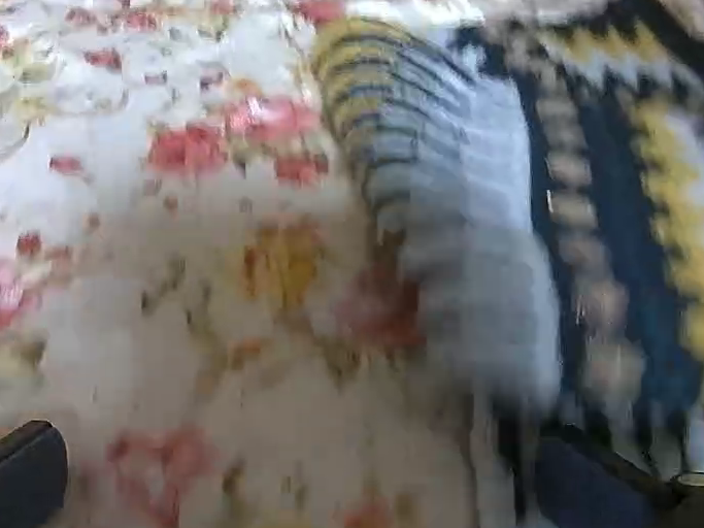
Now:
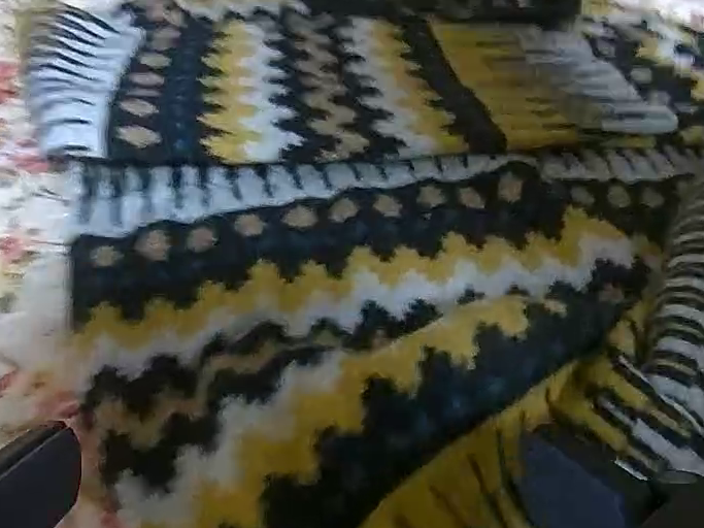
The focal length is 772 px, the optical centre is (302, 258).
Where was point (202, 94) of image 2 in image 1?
[664, 259]
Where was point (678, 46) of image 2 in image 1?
out of view
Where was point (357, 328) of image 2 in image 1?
out of view
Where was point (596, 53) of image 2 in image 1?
out of view
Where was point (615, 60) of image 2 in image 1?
out of view
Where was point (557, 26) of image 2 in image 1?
out of view
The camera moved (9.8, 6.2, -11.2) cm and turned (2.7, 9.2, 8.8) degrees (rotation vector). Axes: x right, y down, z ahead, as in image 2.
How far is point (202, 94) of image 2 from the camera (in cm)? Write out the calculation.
Match in image 1: (664, 259)
Lens distortion: too large to triangulate
Depth: about 29.7 cm
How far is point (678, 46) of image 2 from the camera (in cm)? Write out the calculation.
Match in image 1: out of view, so can't triangulate
Depth: about 38.1 cm
